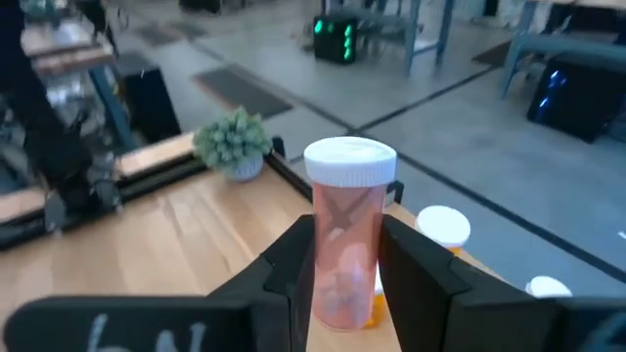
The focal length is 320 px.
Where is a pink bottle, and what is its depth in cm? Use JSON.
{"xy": [348, 161], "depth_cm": 8.4}
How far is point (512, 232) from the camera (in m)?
1.534
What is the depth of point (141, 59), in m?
2.244
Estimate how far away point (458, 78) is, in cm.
315.3
